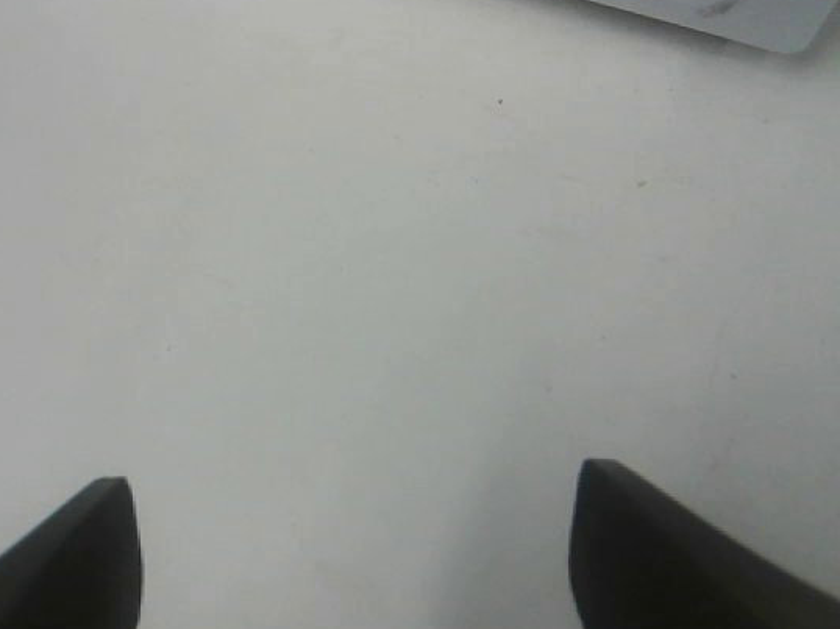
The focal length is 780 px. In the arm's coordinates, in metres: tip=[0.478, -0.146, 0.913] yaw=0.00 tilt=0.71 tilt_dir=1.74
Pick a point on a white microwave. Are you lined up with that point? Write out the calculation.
White microwave: at (775, 14)
Spot straight below the gripper: (399, 559)
Gap right in the image: about 0.132 m
Gap up in the image: about 0.170 m
Image right, in the arm's axes = (cos(yaw), sin(yaw)) = (cos(0.00), sin(0.00)) = (1.000, 0.000)
Image up, in the arm's axes = (-sin(yaw), cos(yaw)) = (0.000, 1.000)
Move = gap right * image right + gap up * image up = 0.132 * (1.000, 0.000) + 0.170 * (0.000, 1.000) = (0.132, 0.170) m
Goal = tip + move = (0.478, -0.146) + (0.132, 0.170) = (0.610, 0.024) m
Length of the move = sqrt(0.132^2 + 0.170^2) = 0.215 m
Lined up (within 0.02 m)? 0.215 >= 0.02, so no
